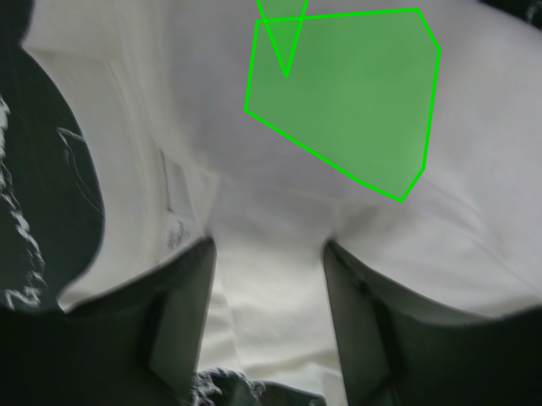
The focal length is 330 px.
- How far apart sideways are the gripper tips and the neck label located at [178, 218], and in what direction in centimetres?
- left: 4.2 centimetres
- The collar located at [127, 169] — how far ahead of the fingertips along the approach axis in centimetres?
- 2.1 centimetres
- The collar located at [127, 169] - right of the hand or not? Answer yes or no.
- no
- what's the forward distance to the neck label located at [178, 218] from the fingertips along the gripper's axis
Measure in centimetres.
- 1.3 centimetres
